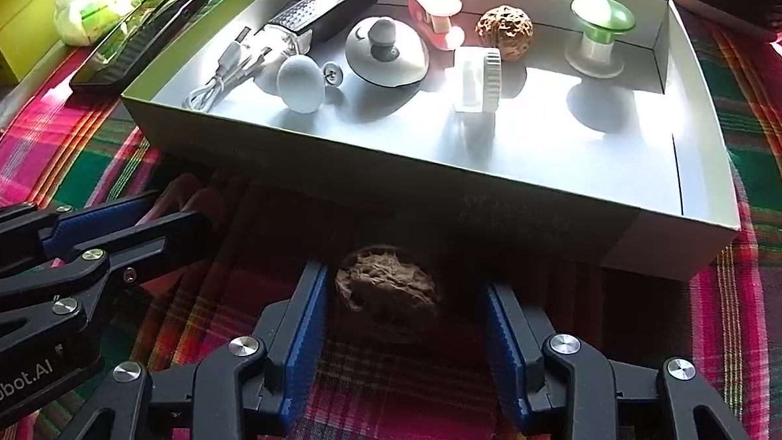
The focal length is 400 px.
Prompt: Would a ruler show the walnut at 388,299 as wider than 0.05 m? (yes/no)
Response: no

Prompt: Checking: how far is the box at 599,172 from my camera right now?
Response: 0.146 m

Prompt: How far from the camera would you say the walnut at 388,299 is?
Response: 0.102 m

